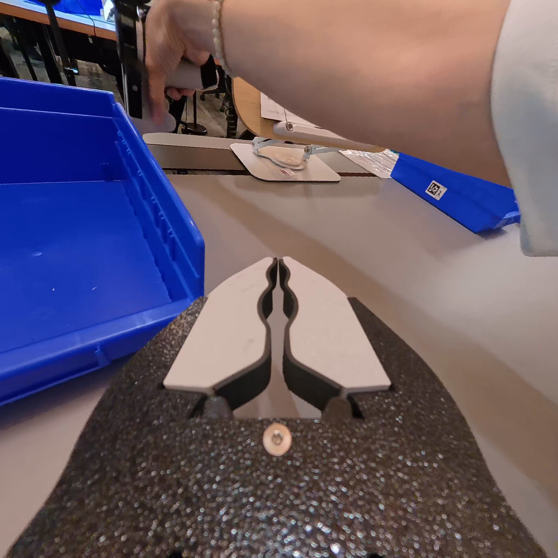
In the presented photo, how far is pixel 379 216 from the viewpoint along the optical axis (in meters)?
0.464

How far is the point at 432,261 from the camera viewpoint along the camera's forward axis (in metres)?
0.396

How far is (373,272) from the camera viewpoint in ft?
1.099

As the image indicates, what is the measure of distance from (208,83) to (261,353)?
1.231 feet

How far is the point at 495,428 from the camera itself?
0.217 meters

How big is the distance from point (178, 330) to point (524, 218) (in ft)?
0.731

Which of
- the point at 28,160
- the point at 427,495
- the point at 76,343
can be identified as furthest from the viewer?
the point at 28,160

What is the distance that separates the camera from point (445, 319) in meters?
0.304

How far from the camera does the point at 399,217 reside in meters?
0.484

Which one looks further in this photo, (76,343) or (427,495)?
(76,343)

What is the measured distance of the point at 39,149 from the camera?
26.8 cm

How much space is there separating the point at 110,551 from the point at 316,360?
0.053 metres

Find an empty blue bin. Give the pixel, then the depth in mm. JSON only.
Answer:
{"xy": [75, 241], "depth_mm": 241}

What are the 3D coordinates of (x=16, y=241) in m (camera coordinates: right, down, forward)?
(-0.252, -0.036, 0.224)

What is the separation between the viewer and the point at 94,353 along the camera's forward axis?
0.141 m

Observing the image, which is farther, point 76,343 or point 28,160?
point 28,160

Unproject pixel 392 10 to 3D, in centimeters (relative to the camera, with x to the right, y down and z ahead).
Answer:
(7.8, -18.5, 16.2)

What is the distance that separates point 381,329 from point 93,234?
30.0 centimetres

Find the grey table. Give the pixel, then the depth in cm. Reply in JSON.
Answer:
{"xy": [347, 241], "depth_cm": 37.4}
